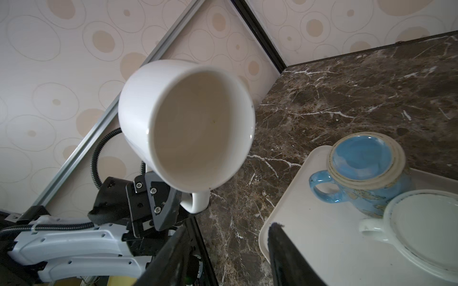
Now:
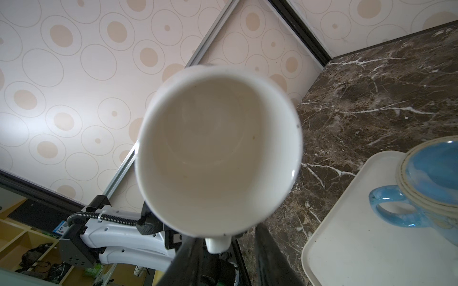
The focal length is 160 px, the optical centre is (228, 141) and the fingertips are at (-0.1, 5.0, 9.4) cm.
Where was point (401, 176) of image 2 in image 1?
[329, 162]
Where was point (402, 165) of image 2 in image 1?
[330, 154]
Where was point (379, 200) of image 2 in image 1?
[315, 182]
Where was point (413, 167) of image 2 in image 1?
[337, 155]
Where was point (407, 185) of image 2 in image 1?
[332, 169]
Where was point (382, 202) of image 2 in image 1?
[317, 184]
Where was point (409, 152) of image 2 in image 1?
[335, 144]
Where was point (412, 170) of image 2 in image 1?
[336, 157]
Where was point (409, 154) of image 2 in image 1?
[335, 146]
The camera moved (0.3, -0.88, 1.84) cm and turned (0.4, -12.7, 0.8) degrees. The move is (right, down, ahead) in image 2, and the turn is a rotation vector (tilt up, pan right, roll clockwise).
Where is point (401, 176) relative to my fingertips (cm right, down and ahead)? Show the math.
In image 1: (329, 162)
Lens distortion: small
Corrected for the turn = (329, 162) rotated by (-0.4, 12.7, -0.8) degrees = (388, 165)
Shift in x = 388 − 401 = -13 px
Pixels from centre = 388 − 228 = 160 px
Depth = (focal length × move right − pixels from centre × move ahead) / shift = (160 × 0.3 − 160 × 1.84) / (-13) = (48 − 294.4) / (-13) = -246.4 / (-13) = 19.0 cm
Right of the camera ≈ 20.5 cm
Down from the camera ≈ 3.9 cm
From the fingertips = (right, down, depth) − fingertips = (20.5, 3.9, 19.0) − (-0.1, 5.0, 9.4) = (20.6, -1.1, 9.6) cm
Is that point where the fingertips would close? no
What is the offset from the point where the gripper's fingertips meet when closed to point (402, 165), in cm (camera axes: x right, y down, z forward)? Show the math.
In image 1: (330, 154)
Lens distortion: small, but non-square pixels can throw off triangulation
Depth ≈ 18.6 cm
Right of the camera ≈ 20.3 cm
Down from the camera ≈ 2.6 cm
From the fingertips = (right, down, depth) − fingertips = (20.3, 2.6, 18.6) − (-0.1, 5.0, 9.4) = (20.4, -2.4, 9.2) cm
Is that point where the fingertips would close? no
